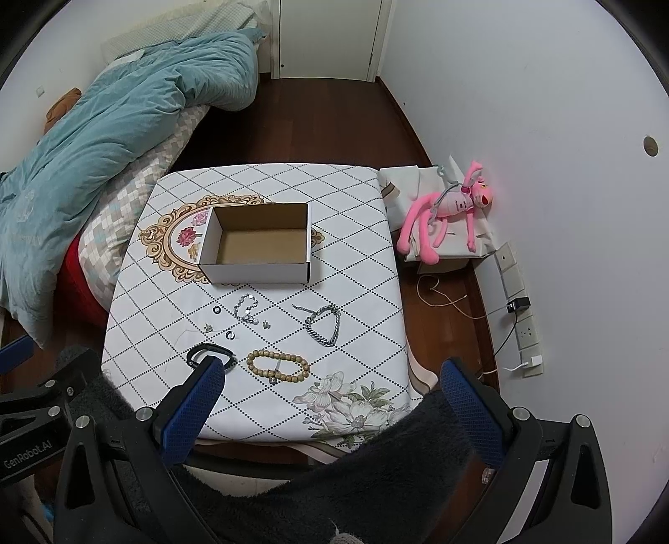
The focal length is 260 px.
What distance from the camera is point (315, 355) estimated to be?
1.281 feet

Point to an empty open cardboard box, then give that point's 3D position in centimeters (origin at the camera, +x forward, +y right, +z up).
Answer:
(257, 243), at (46.3, -14.0, 7.6)

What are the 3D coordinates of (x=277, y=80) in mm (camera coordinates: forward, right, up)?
(1713, -492, 1797)

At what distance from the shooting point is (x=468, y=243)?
812 mm

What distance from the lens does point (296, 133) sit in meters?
1.327

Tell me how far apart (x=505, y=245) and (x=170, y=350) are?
3.138 feet

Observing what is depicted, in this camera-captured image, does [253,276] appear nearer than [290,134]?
Yes

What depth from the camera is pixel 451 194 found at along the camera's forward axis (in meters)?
0.814

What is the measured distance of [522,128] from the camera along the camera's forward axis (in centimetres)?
52.1

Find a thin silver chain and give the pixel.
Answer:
(246,309)

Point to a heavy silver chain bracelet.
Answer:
(323, 322)

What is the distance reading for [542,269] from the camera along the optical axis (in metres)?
0.556

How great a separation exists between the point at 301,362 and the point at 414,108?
1.576 m

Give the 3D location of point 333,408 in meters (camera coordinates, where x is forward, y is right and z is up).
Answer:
(0.357, 0.002, -0.187)

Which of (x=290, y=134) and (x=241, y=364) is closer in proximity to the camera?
(x=241, y=364)

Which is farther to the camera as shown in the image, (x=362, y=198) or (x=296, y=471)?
(x=362, y=198)

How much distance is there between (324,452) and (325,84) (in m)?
2.400

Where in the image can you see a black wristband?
(209,354)

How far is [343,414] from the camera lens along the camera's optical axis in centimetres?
35.4

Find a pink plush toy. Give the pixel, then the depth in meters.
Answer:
(452, 209), 0.823 meters

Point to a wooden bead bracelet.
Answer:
(277, 364)

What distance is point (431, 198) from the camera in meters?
0.864

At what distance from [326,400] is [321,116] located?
1676 mm
